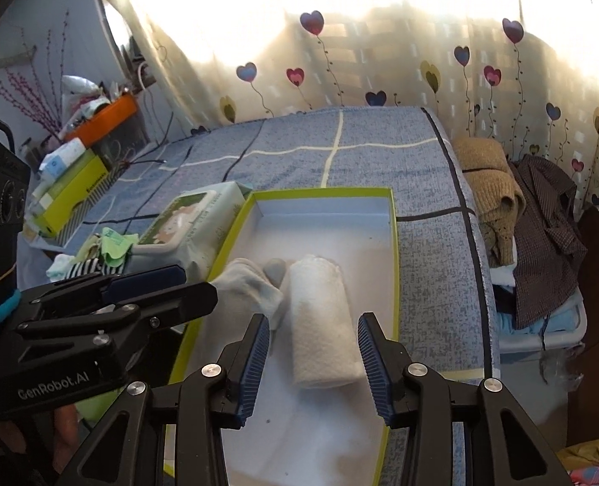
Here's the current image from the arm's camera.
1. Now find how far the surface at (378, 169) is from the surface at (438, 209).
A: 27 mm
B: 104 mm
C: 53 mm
B
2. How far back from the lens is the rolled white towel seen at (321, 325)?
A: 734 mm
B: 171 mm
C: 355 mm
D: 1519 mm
B
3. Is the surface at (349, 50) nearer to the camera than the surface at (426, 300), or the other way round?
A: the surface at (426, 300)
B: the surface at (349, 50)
A
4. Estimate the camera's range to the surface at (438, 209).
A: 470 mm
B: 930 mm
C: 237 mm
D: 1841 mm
C
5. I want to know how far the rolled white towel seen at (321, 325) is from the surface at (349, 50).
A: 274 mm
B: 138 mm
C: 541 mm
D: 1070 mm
C
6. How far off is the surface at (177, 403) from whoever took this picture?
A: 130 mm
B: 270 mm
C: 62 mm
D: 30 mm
C
